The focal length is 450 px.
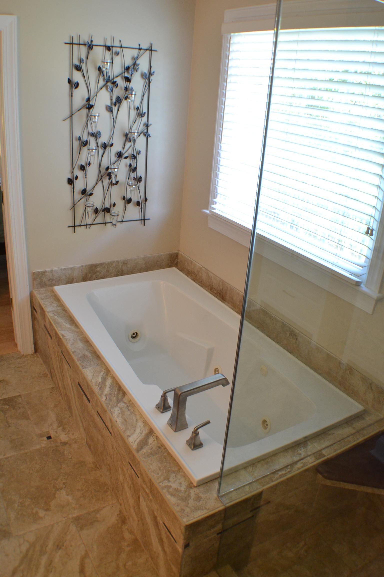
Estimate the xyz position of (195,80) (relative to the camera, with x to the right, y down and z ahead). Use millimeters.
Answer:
(25, -1364, 2975)

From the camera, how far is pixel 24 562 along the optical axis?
69.3 inches

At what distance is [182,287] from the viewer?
311 cm

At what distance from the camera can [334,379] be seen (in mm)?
1186

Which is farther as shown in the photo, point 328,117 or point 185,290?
point 185,290

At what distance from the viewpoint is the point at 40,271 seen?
2936 millimetres

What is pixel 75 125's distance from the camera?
271 centimetres

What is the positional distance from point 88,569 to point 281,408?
1056mm

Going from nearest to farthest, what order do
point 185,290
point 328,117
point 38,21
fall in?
point 328,117, point 38,21, point 185,290

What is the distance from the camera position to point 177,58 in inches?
115

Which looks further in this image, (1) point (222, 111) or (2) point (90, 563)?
(1) point (222, 111)

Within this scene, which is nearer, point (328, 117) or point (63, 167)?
point (328, 117)

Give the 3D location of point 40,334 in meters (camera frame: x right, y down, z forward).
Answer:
(-0.98, 0.30, 2.93)

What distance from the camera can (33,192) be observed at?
2738mm

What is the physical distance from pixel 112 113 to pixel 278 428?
85.7 inches

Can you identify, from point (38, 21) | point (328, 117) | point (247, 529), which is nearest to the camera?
point (328, 117)

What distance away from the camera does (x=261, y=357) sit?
4.49 ft

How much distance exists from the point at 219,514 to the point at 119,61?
248cm

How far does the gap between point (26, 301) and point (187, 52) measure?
1934 mm

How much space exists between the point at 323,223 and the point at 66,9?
217 cm

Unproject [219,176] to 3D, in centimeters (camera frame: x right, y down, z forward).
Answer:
(17, -70, 286)

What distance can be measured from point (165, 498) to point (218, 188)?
1.91 meters

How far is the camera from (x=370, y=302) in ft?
3.43
